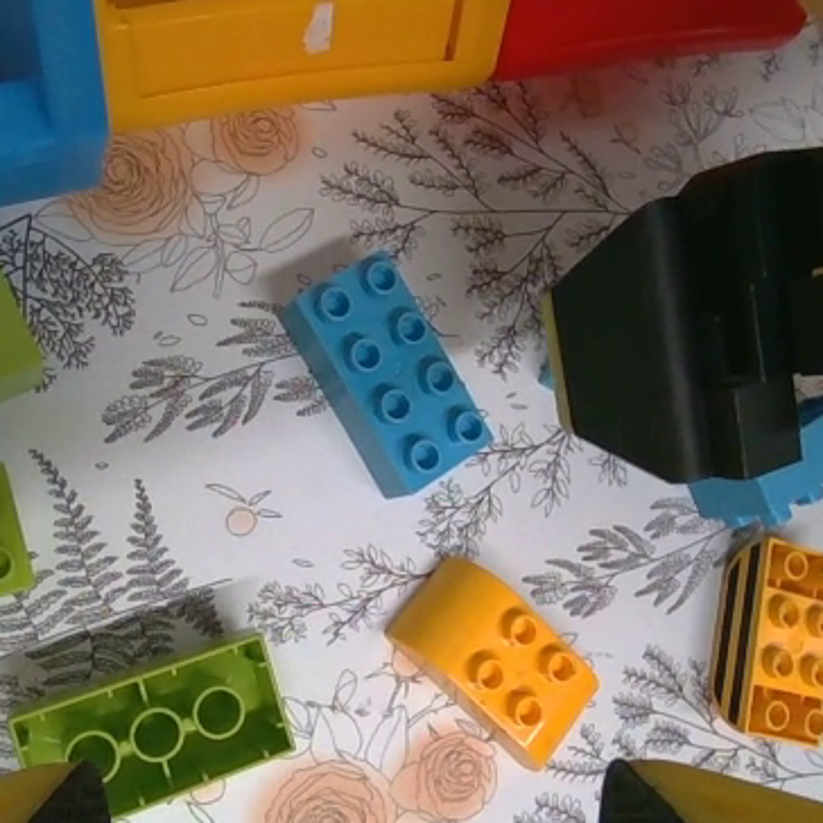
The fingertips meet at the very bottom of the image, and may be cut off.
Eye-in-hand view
Q1. Which way is the lime green brick from the gripper, left or right?
A1. left

Q2. Does the TCP fall short of the lime green brick after 20 cm along its heading? Answer yes or no.
A2. no

